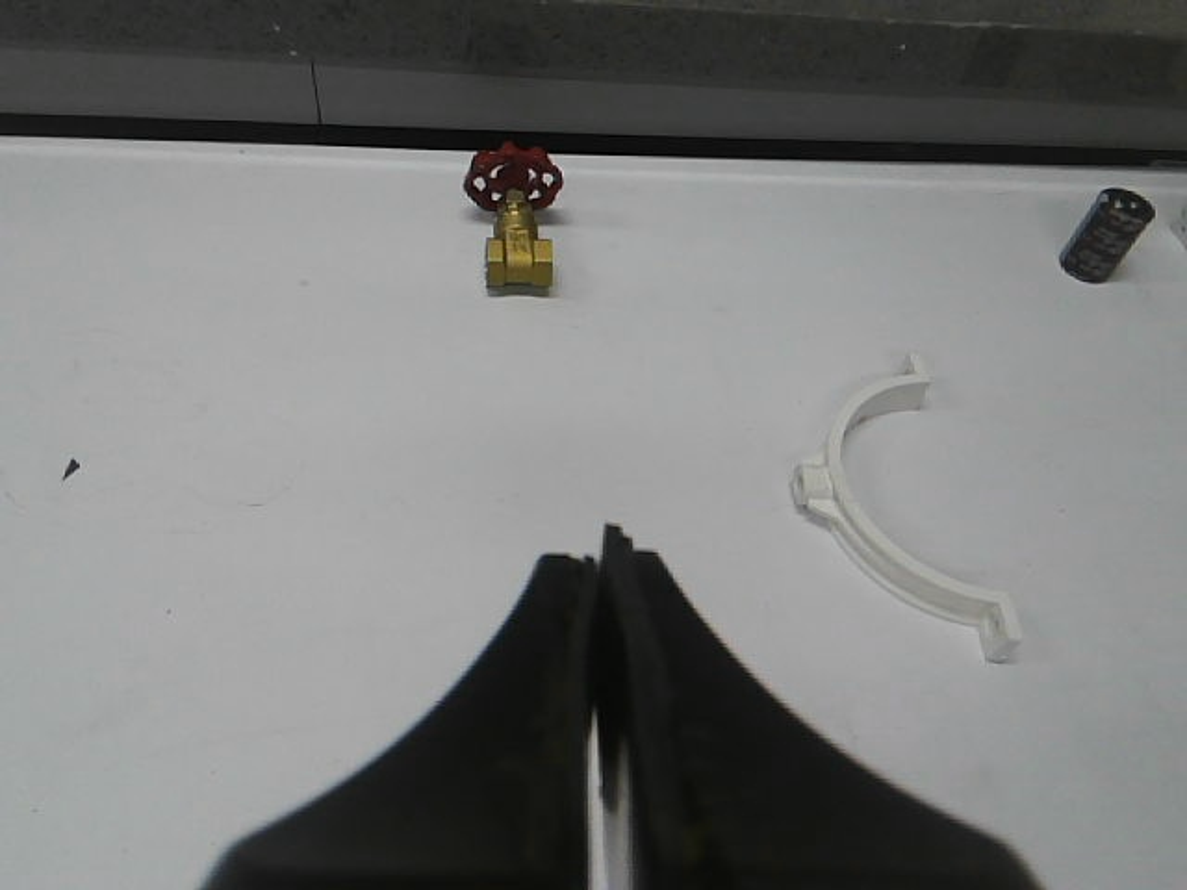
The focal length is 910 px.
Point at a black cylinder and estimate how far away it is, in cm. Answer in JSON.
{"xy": [1119, 214], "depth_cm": 48.9}
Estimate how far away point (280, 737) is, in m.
0.314
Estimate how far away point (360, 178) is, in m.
0.513
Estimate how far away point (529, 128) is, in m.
0.546
